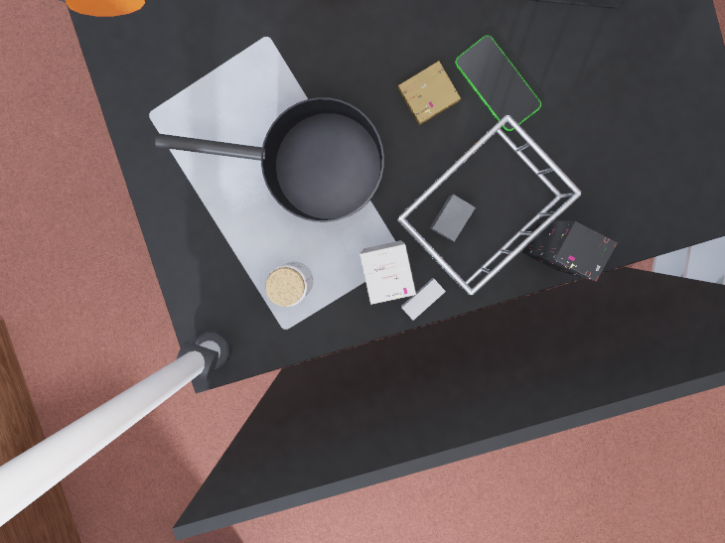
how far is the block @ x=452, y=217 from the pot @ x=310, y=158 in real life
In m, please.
0.277 m
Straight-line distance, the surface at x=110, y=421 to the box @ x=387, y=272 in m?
0.439 m
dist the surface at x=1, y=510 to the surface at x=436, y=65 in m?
0.910 m
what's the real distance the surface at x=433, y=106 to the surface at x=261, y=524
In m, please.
1.510 m
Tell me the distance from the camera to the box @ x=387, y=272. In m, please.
0.938 m
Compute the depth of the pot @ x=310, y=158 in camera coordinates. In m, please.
1.124 m
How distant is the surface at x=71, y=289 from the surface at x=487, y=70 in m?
1.497 m
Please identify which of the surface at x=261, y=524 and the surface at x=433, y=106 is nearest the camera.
the surface at x=433, y=106
